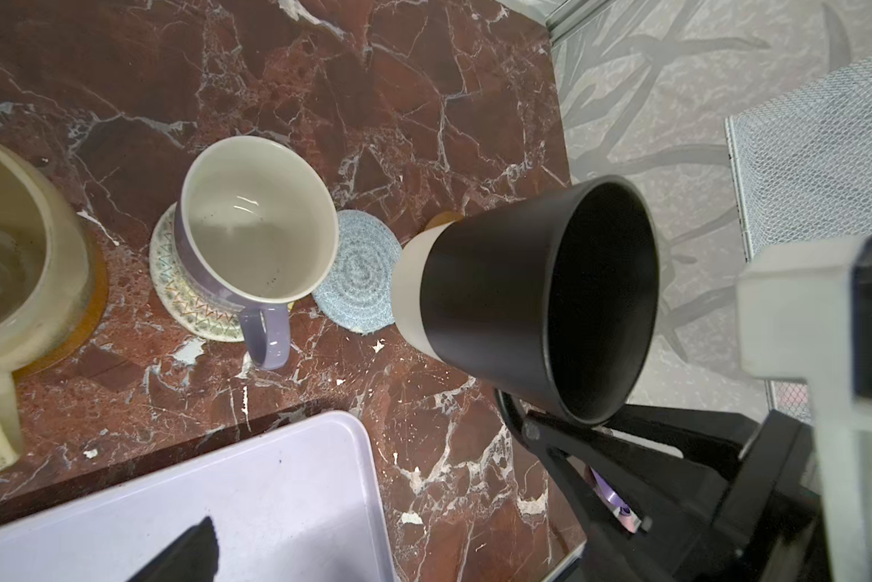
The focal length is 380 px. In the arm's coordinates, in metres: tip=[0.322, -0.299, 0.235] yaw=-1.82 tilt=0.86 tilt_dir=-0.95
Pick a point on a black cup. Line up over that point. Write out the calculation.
Black cup: pixel (534, 298)
Where the gripper would land: (216, 447)
Error right in the picture ≈ 0.044 m
Error up in the picture ≈ 0.063 m
Picture right, in the arm's axes = (cos(yaw), sin(yaw)) = (cos(-1.82), sin(-1.82)) = (-0.247, -0.969)
Picture up, in the arm's axes = (-sin(yaw), cos(yaw)) = (0.969, -0.247)
Move = error right × picture right + error up × picture up = 0.044 × (-0.247, -0.969) + 0.063 × (0.969, -0.247) = (0.050, -0.058) m
Goal = tip + move = (0.322, -0.299) + (0.050, -0.058) = (0.372, -0.357) m
Length of the move = √(0.050² + (-0.058)²) = 0.077 m
Lined up before moving (within 0.02 m)? 0.077 ≥ 0.02, so no
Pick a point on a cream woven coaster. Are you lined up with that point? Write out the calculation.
Cream woven coaster: pixel (171, 287)
Where the gripper would land: (216, 447)
Error right in the picture ≈ -0.034 m
Error up in the picture ≈ 0.102 m
Picture right, in the arm's axes = (cos(yaw), sin(yaw)) = (cos(-1.82), sin(-1.82)) = (-0.247, -0.969)
Picture up, in the arm's axes = (-sin(yaw), cos(yaw)) = (0.969, -0.247)
Move = error right × picture right + error up × picture up = -0.034 × (-0.247, -0.969) + 0.102 × (0.969, -0.247) = (0.107, 0.008) m
Goal = tip + move = (0.322, -0.299) + (0.107, 0.008) = (0.429, -0.291) m
Length of the move = √(0.107² + 0.008²) = 0.107 m
Lined up (within 0.02 m)? 0.107 ≥ 0.02, so no
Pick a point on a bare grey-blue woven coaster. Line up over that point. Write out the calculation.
Bare grey-blue woven coaster: pixel (357, 281)
Where the gripper would land: (216, 447)
Error right in the picture ≈ 0.109 m
Error up in the picture ≈ 0.128 m
Picture right, in the arm's axes = (cos(yaw), sin(yaw)) = (cos(-1.82), sin(-1.82)) = (-0.247, -0.969)
Picture up, in the arm's axes = (-sin(yaw), cos(yaw)) = (0.969, -0.247)
Move = error right × picture right + error up × picture up = 0.109 × (-0.247, -0.969) + 0.128 × (0.969, -0.247) = (0.097, -0.137) m
Goal = tip + move = (0.322, -0.299) + (0.097, -0.137) = (0.419, -0.436) m
Length of the move = √(0.097² + (-0.137)²) = 0.168 m
Lined up before moving (within 0.02 m)? 0.168 ≥ 0.02, so no
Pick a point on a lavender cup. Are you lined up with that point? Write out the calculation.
Lavender cup: pixel (258, 227)
Where the gripper would land: (216, 447)
Error right in the picture ≈ 0.019 m
Error up in the picture ≈ 0.152 m
Picture right, in the arm's axes = (cos(yaw), sin(yaw)) = (cos(-1.82), sin(-1.82)) = (-0.247, -0.969)
Picture up, in the arm's axes = (-sin(yaw), cos(yaw)) = (0.969, -0.247)
Move = error right × picture right + error up × picture up = 0.019 × (-0.247, -0.969) + 0.152 × (0.969, -0.247) = (0.143, -0.056) m
Goal = tip + move = (0.322, -0.299) + (0.143, -0.056) = (0.465, -0.355) m
Length of the move = √(0.143² + (-0.056)²) = 0.154 m
Lined up (within 0.02 m)? 0.154 ≥ 0.02, so no
